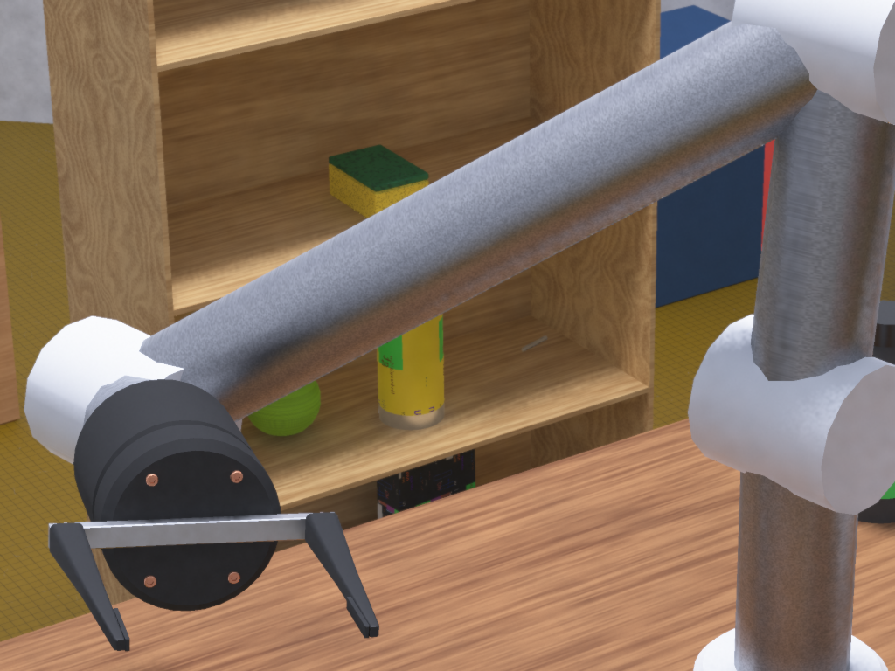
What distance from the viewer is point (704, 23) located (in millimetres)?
3860

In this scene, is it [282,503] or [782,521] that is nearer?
[782,521]

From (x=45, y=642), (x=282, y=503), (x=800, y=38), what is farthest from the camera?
(x=282, y=503)

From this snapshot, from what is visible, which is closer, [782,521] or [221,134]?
[782,521]

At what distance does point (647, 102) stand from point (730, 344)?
12.1 centimetres

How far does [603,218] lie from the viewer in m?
1.142

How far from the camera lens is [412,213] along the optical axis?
115.8cm

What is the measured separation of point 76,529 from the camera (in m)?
1.050

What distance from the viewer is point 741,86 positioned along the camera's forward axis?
1105 mm

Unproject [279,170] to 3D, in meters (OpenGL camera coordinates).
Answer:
(-0.155, 0.152, -2.476)

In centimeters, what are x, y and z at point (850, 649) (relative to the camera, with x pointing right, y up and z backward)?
(18.7, -14.5, -124.5)

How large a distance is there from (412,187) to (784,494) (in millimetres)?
1246

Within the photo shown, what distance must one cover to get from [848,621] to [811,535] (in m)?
0.058

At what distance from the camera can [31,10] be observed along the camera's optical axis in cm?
435.4

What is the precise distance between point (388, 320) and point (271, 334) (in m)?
0.052

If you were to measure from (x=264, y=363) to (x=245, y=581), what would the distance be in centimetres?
12.7

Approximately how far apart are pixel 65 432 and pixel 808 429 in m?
0.333

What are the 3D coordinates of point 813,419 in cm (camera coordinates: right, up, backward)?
(15.4, -3.6, -113.3)

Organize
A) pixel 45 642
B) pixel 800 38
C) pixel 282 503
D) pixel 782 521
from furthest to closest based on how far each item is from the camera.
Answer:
pixel 282 503 > pixel 45 642 > pixel 782 521 > pixel 800 38

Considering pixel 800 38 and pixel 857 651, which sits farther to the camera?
pixel 857 651

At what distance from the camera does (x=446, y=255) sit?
115.0cm

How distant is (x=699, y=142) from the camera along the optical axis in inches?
43.98

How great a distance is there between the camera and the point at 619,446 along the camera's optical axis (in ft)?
4.933
